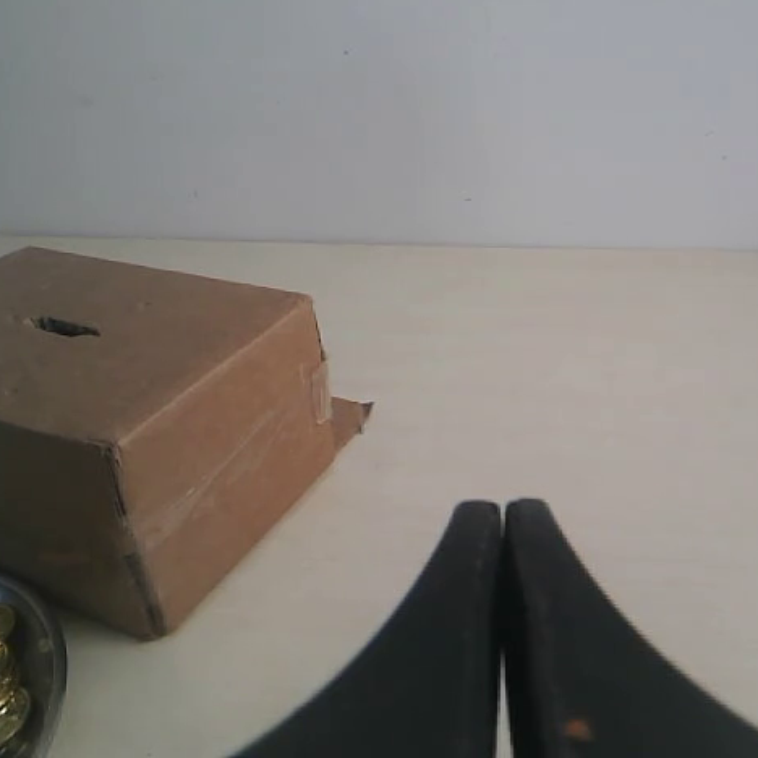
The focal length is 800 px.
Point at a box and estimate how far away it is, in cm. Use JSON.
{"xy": [143, 420], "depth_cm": 30.6}
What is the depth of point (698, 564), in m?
0.376
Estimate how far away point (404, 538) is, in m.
0.393
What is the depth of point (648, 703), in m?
0.067
